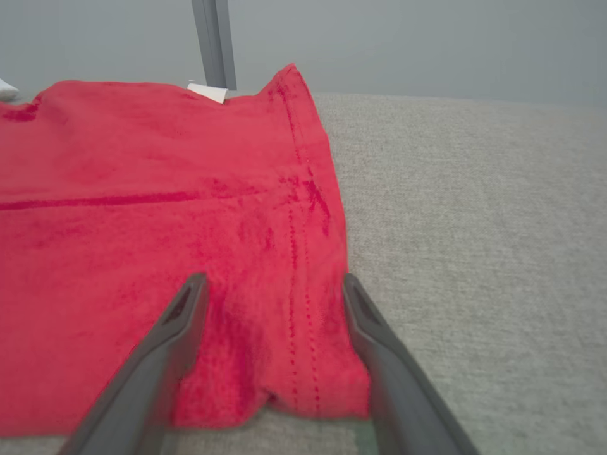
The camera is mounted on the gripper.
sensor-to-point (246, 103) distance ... 0.209 m
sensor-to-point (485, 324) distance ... 0.105 m
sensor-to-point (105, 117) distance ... 0.176 m
